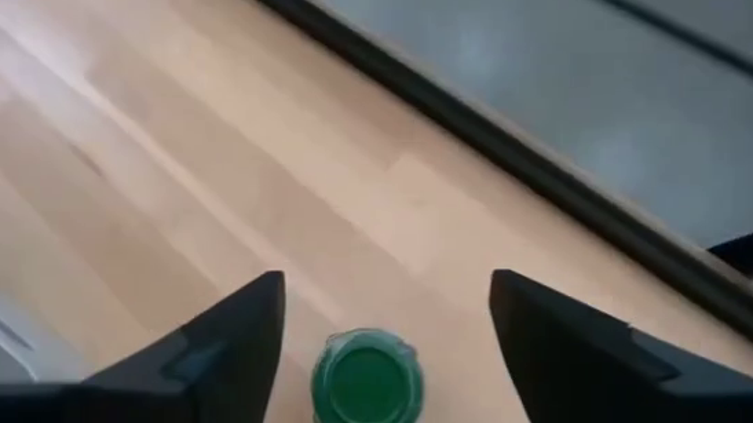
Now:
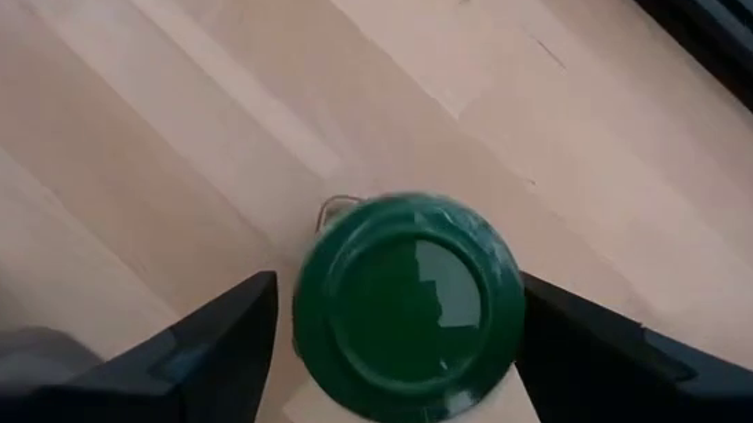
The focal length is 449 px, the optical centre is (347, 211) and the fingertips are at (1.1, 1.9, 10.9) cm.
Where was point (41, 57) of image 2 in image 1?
[157, 254]
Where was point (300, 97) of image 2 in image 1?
[317, 269]
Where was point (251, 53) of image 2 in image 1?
[285, 243]
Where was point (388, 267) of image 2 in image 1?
[355, 365]
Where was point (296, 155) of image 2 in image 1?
[314, 307]
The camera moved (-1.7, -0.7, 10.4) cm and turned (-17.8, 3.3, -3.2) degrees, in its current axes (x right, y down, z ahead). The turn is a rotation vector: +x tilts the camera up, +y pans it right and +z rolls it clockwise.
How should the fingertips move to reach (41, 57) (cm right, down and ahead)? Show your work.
In image 1: (157, 254)
Lens distortion: small
With the camera's turn undone = (157, 254) rotated by (17.8, -3.3, 3.2) degrees = (123, 100)
Disparity in x = 123 − 41 = 82 px
Pixels from centre = 123 − 347 = -224 px
Depth = (focal length × move right − pixels from centre × move ahead) / disparity = (449 × (-1.7) − (-224) × 10.4) / 82 = (-763.3 − (-2329.6)) / 82 = 1566.3 / 82 = 19.1 cm
Right of the camera ≈ -13.2 cm
Down from the camera ≈ -6.6 cm
Offset = (right, down, depth) − fingertips = (-13.2, -6.6, 19.1) − (1.1, 1.9, 10.9) = (-14.3, -8.5, 8.2) cm
Between the fingers? no
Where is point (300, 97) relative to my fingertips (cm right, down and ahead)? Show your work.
In image 1: (317, 269)
Lens distortion: small
With the camera's turn undone = (317, 269) rotated by (17.8, -3.3, 3.2) degrees = (291, 126)
Disparity in y = 126 − 97 = 29 px
Pixels from centre = 126 − 211 = -85 px
Depth = (focal length × move down − pixels from centre × move ahead) / disparity = (449 × (-0.7) − (-85) × 10.4) / 29 = (-314.3 − (-884)) / 29 = 569.7 / 29 = 19.6 cm
Right of the camera = (x − centre x) × depth / focal length = (300 − 347) × 19.6 / 449 = -2.1 cm
Down from the camera = (y − centre y) × depth / focal length = (97 − 211) × 19.6 / 449 = -5.0 cm
Offset = (right, down, depth) − fingertips = (-2.1, -5.0, 19.6) − (1.1, 1.9, 10.9) = (-3.2, -6.9, 8.7) cm
Between the fingers? no
